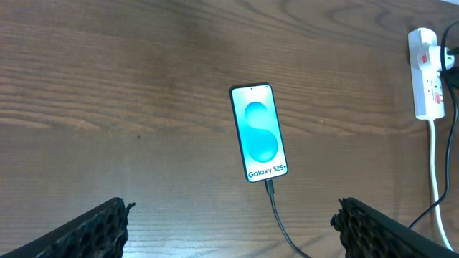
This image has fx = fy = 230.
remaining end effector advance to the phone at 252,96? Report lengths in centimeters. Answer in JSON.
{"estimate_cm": 30.5}

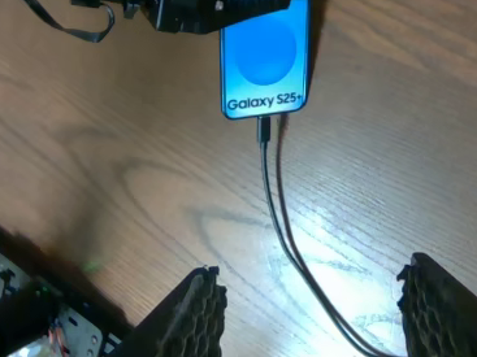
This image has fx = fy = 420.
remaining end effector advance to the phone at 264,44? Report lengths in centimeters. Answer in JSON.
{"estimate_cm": 27.4}

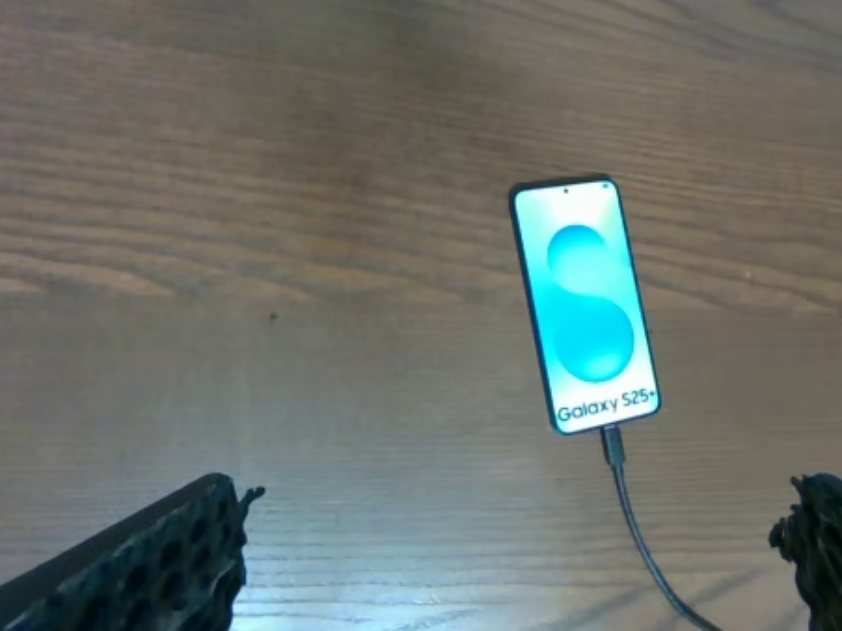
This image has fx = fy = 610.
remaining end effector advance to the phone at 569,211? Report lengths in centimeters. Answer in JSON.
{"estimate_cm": 30.5}

